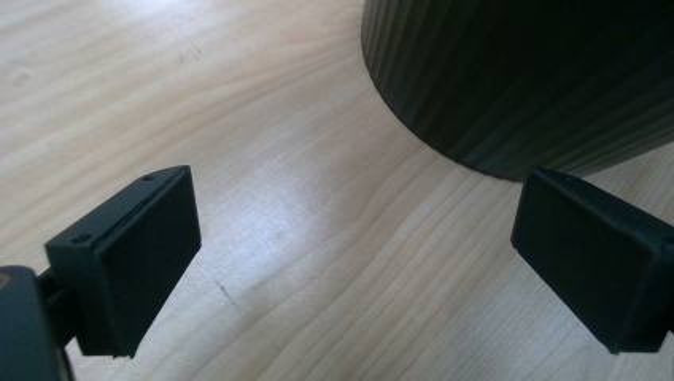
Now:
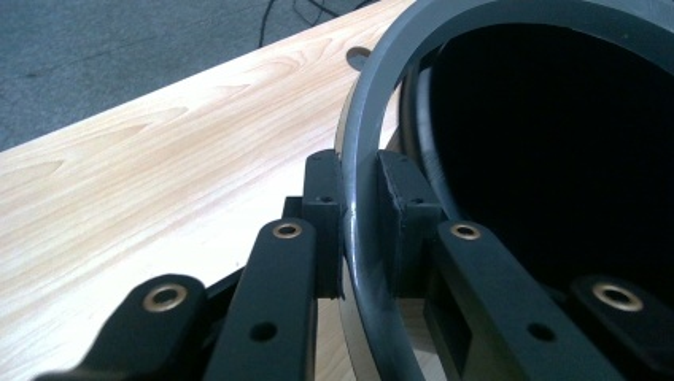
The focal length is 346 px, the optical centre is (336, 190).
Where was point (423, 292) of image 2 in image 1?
on the gripper
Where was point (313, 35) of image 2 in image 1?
out of view
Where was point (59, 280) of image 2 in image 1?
out of view
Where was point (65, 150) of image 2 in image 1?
out of view
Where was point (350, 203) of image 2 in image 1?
moved
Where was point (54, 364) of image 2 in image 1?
out of view
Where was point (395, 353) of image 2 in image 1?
moved
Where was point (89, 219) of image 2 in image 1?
out of view
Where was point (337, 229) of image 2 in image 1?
on the gripper
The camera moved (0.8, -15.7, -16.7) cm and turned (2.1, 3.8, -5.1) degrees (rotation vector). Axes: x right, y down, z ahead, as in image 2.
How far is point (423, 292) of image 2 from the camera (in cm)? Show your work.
In image 1: it moves with the camera, so can't triangulate
Depth ≈ 8.6 cm
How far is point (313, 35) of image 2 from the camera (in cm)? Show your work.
In image 1: out of view, so can't triangulate
Depth ≈ 51.7 cm
